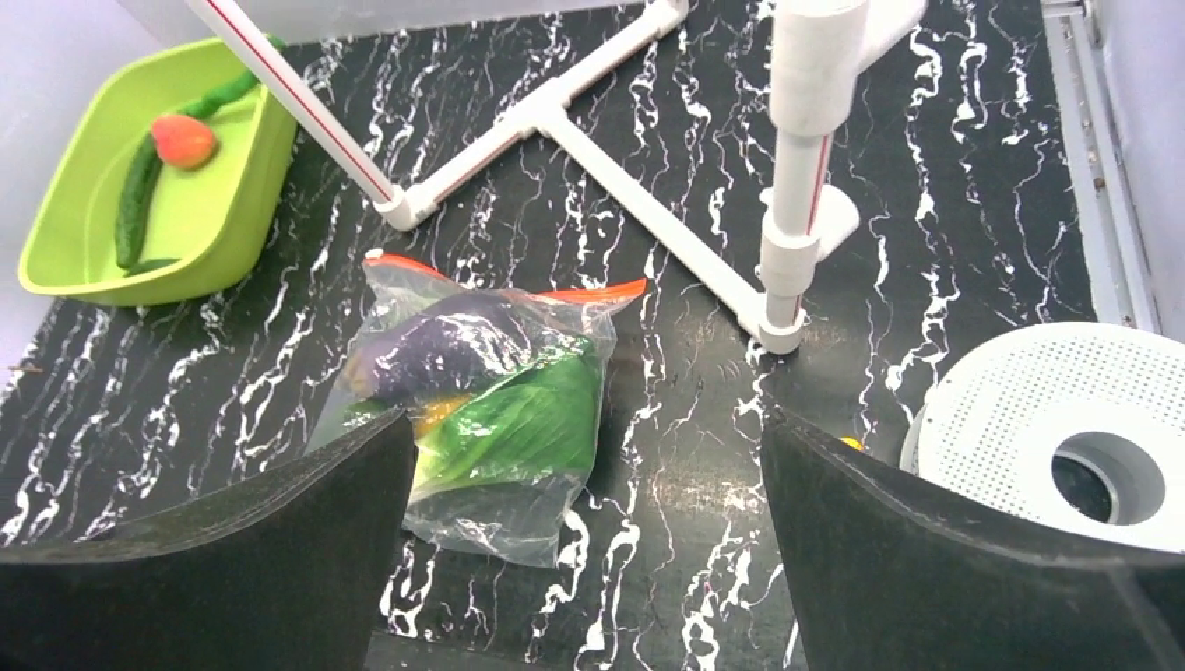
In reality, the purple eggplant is 7 cm wide.
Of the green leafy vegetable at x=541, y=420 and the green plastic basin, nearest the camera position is the green leafy vegetable.
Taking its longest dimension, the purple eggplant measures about 14 cm.
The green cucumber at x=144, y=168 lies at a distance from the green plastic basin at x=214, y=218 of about 15 cm.
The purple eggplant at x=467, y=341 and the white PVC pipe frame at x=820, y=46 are 30 cm apart.
